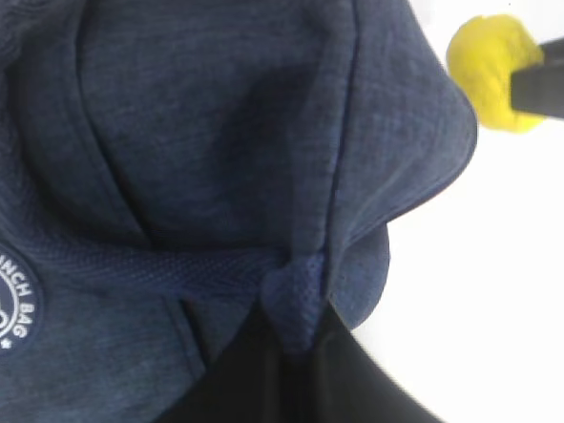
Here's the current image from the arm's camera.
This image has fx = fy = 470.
**Question:** What's the depth of point 558,375 in this frame in inches? No need to be exact.
**Answer:** 15 inches

**Question:** What is the Euclidean distance between point 558,28 and point 261,360 in inches? No need to be exact.
**Answer:** 17 inches

**Question:** Does point 446,322 lie farther from the camera than point 221,394? Write 1 for yes and 0 for no.
**Answer:** 1

